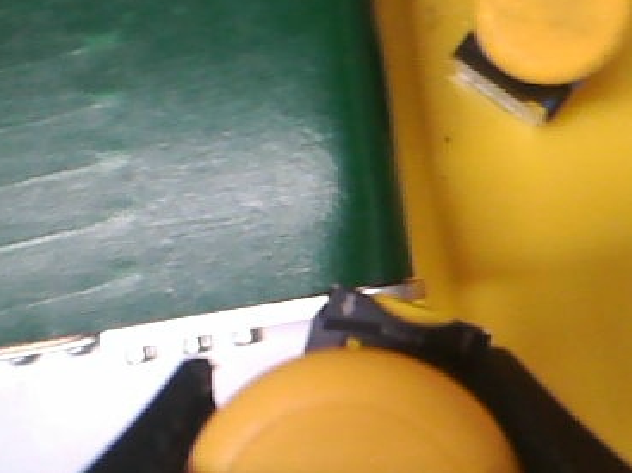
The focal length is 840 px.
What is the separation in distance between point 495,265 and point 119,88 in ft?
0.43

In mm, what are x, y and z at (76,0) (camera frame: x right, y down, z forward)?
(-62, -62, 221)

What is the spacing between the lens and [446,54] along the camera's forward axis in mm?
275

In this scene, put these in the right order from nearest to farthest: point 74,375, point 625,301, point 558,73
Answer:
1. point 558,73
2. point 625,301
3. point 74,375

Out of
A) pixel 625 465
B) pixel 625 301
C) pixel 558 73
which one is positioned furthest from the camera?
pixel 625 301

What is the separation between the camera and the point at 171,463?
88 mm

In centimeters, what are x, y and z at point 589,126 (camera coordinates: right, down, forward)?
(8.9, -3.6, 26.9)

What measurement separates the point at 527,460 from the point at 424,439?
11mm

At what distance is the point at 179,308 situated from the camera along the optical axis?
215 millimetres

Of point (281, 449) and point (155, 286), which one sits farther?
point (155, 286)

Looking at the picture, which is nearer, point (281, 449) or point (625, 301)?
point (281, 449)

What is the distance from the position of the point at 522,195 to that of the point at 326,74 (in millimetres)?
92

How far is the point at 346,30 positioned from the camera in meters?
0.21

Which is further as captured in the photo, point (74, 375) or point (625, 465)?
point (74, 375)

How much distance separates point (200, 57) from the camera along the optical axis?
8.52 inches

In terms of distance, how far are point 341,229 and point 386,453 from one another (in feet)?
0.41

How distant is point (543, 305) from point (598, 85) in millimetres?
74

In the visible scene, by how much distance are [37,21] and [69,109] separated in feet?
0.08

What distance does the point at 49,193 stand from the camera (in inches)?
8.68

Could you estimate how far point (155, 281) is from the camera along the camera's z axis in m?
0.22

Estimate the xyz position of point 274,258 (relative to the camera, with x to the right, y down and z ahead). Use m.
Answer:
(-0.010, 0.006, 0.213)

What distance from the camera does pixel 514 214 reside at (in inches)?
10.71

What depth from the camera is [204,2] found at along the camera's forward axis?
0.711 feet
